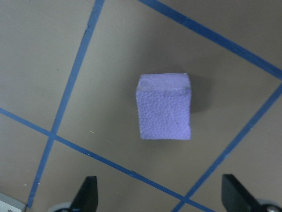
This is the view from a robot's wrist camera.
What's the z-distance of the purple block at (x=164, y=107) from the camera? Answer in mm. 206 mm
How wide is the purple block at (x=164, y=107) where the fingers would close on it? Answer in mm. 53 mm
